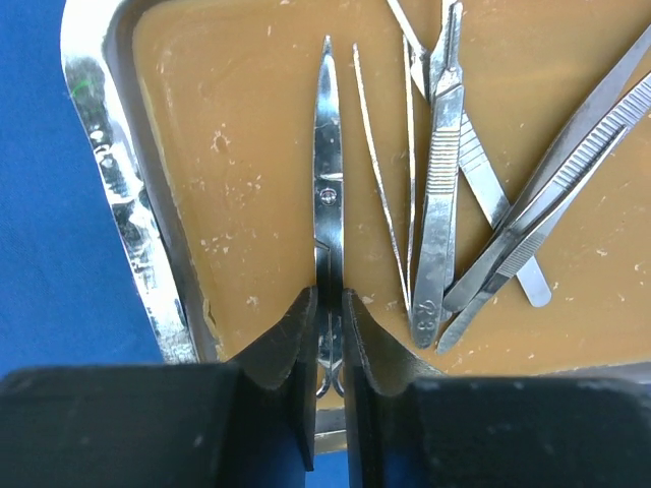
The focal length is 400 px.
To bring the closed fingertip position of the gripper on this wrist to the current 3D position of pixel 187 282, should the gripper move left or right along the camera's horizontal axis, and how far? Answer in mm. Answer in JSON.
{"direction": "left", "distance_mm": 49}

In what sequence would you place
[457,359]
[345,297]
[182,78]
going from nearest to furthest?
[182,78]
[345,297]
[457,359]

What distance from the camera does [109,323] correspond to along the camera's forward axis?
0.482 ft

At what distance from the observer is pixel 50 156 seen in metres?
0.123

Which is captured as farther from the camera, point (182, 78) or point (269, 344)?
point (182, 78)

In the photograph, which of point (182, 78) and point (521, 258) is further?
point (521, 258)

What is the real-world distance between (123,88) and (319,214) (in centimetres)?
6.7

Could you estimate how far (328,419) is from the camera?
0.555 feet

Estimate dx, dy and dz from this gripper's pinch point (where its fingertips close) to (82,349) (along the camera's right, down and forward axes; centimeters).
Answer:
(-9.4, 2.0, 0.1)

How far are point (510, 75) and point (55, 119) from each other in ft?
0.457

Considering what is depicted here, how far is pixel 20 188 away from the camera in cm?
12.6

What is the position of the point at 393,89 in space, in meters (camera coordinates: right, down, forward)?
(0.018, -0.049, 0.121)

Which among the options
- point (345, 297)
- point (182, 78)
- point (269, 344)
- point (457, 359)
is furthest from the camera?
point (457, 359)

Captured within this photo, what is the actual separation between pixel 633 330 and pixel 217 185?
0.176 m

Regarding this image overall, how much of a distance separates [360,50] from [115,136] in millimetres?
75

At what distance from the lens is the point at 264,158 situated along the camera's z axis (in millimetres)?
126

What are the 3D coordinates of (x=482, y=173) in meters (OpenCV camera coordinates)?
(0.050, -0.026, 0.133)

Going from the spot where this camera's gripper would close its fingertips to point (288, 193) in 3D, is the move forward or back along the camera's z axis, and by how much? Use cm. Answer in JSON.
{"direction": "back", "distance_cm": 1.8}

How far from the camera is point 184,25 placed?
0.109 meters

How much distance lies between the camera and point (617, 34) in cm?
12.0

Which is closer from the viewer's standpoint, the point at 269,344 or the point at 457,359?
the point at 269,344

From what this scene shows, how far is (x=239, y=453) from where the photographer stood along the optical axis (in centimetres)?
4.2

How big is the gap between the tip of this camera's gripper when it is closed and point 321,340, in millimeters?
16

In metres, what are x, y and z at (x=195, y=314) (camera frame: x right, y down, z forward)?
(-0.050, 0.023, 0.144)

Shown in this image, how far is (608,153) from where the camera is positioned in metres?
0.129

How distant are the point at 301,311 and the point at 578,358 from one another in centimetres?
12.8

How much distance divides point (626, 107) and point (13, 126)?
18.9 cm
